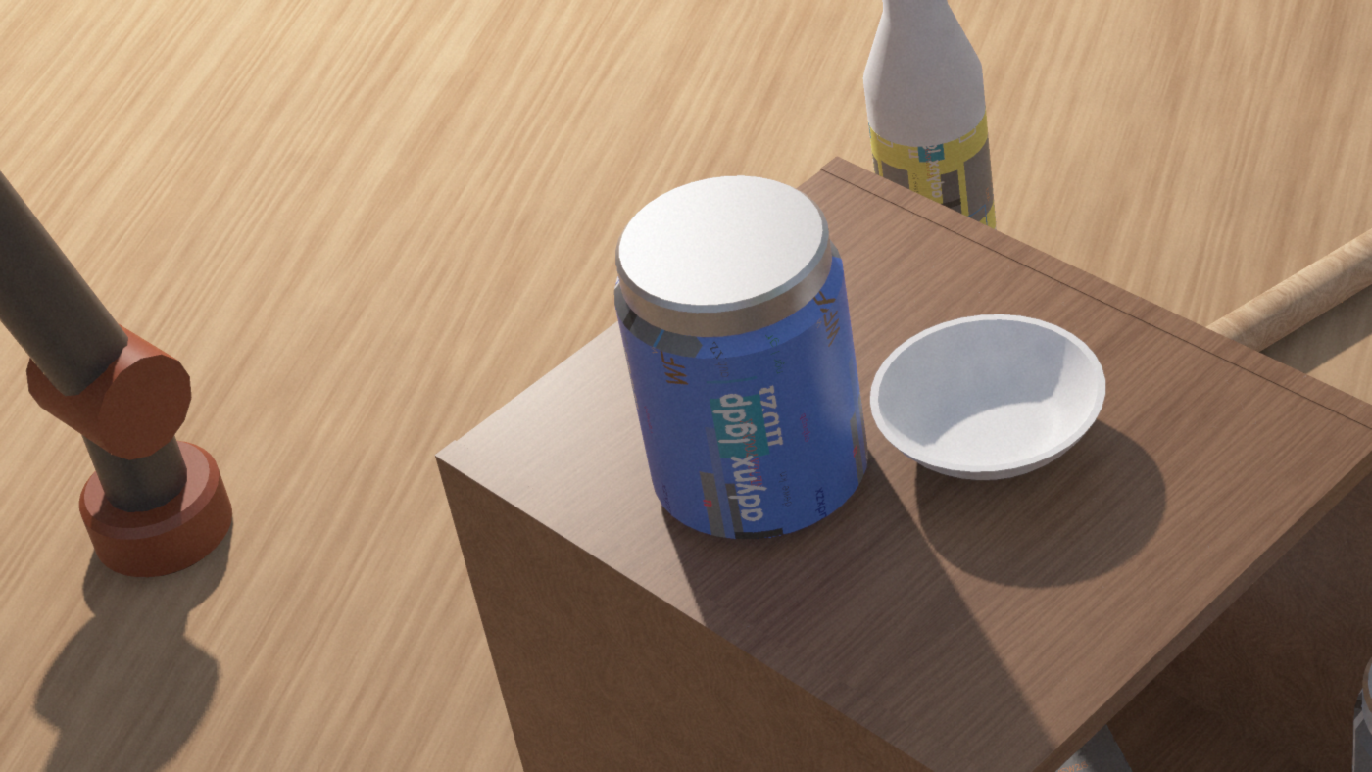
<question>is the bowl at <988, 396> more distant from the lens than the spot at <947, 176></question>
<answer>no</answer>
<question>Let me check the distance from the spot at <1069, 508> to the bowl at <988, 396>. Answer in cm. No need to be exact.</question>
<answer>7 cm</answer>
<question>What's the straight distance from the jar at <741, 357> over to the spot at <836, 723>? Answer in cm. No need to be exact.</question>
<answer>13 cm</answer>
